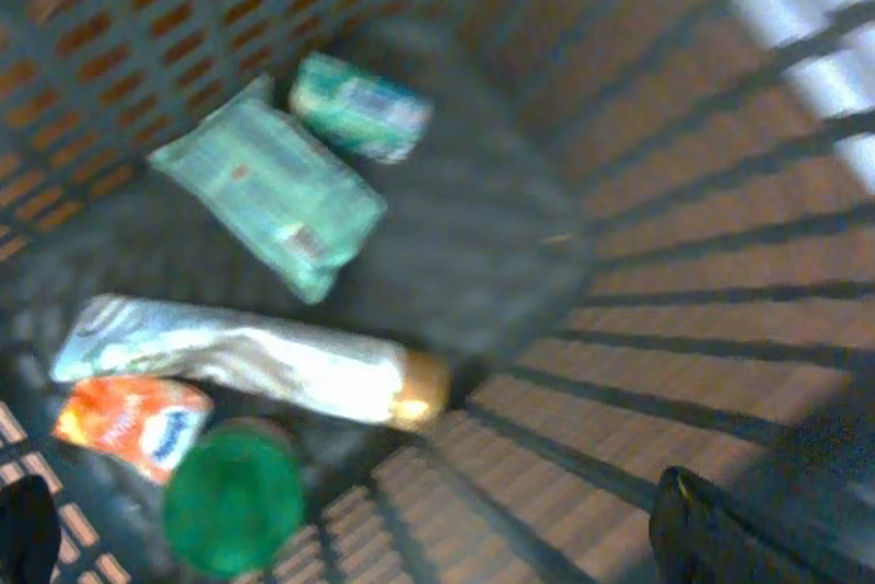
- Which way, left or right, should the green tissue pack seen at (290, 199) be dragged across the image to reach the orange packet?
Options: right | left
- left
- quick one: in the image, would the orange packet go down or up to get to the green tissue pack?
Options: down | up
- up
